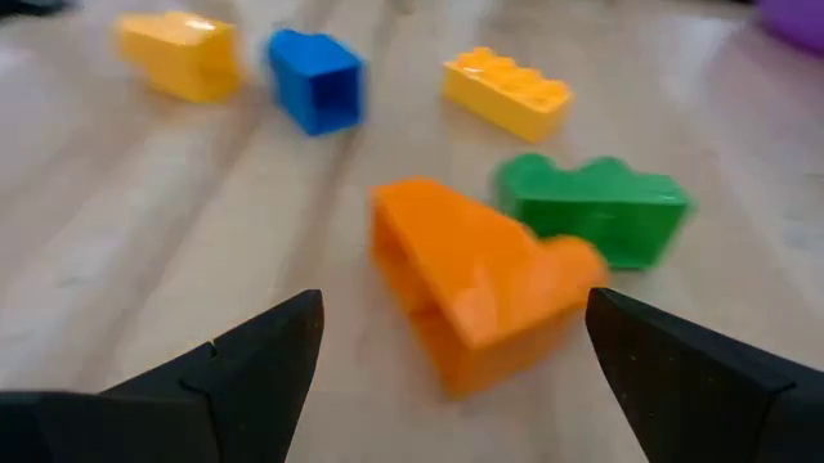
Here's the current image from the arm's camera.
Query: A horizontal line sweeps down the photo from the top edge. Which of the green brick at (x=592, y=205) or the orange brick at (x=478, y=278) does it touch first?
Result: the green brick
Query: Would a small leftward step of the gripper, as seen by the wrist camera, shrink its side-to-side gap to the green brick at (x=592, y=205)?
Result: no
